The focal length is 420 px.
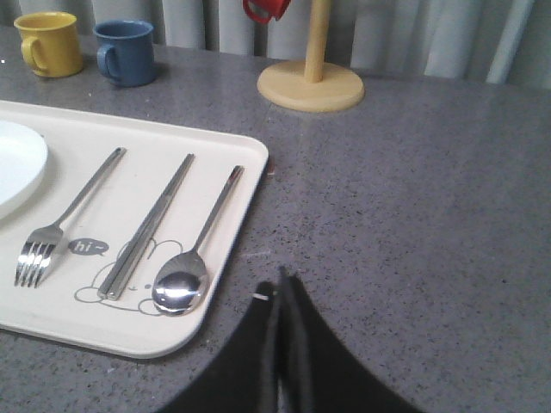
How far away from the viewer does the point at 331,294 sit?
31.3cm

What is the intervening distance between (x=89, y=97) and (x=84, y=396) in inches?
16.02

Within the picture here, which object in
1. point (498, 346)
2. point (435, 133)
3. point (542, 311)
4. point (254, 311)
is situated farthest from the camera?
point (435, 133)

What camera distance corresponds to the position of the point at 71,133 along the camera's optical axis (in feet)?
1.541

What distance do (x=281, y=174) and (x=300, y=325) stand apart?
0.349 meters

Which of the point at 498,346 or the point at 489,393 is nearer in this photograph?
the point at 489,393

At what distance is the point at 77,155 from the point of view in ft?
1.433

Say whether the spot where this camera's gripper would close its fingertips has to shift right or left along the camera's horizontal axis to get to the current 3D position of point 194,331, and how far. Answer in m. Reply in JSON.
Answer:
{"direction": "left", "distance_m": 0.053}

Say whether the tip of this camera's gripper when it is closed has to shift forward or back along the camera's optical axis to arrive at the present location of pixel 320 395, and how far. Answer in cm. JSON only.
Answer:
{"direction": "back", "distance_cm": 5.2}

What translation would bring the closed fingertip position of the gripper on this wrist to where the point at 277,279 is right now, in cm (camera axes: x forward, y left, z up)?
(20.7, -0.1, -3.1)

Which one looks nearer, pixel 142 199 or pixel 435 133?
pixel 142 199

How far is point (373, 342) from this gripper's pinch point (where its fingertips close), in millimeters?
189

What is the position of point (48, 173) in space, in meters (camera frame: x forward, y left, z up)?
(0.410, 0.215, 0.022)

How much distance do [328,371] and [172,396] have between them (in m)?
0.209

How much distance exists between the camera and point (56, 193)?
1.268 ft

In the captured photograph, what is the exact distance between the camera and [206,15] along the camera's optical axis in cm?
70.1

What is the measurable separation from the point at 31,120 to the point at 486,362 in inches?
19.82

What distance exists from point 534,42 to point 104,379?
0.694 m

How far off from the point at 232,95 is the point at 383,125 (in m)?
0.205

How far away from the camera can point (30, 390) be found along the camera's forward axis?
0.249 meters

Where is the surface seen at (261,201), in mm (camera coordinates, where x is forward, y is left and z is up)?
(396, 11, -5)

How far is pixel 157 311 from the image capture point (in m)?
0.294

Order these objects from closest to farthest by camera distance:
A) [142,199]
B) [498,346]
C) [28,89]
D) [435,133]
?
[498,346], [142,199], [435,133], [28,89]

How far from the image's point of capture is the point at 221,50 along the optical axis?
709 millimetres

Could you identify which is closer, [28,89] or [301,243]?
[301,243]

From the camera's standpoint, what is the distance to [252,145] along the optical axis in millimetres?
455

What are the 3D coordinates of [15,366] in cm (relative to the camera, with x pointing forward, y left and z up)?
(26.0, 15.7, -10.3)
